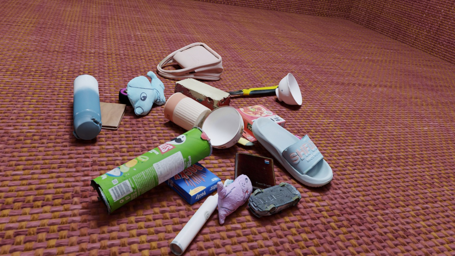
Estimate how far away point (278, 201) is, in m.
0.655
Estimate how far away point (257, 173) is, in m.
0.748
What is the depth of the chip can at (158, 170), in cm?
63.9
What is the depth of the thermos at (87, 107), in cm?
81.7
